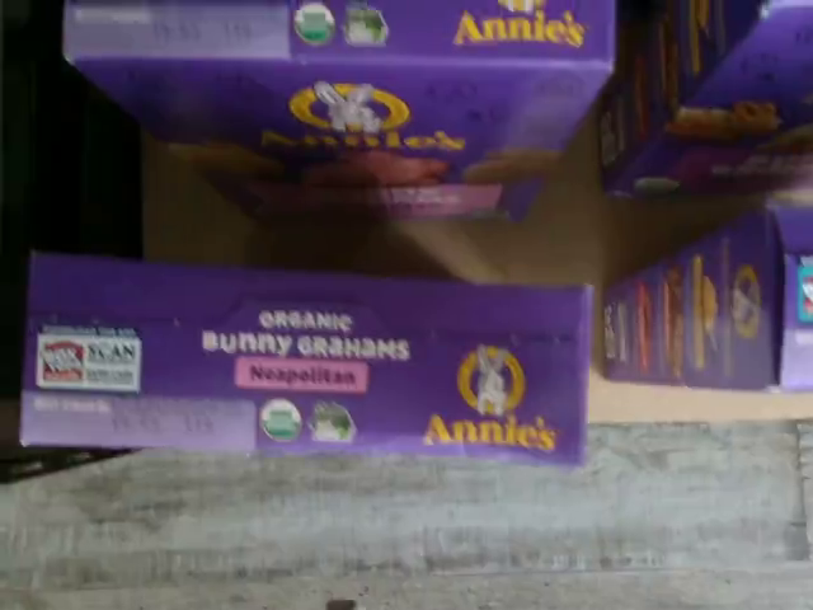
the purple box at (x=147, y=355), width
Tell me briefly.
Maybe 4.2 cm.
Let me know the length of the purple box at (x=147, y=355). Tell me briefly.
Around 13.3 cm long.
Along the viewing direction, how far away is the purple box at (x=147, y=355)? Tell me briefly.
About 18.2 cm.
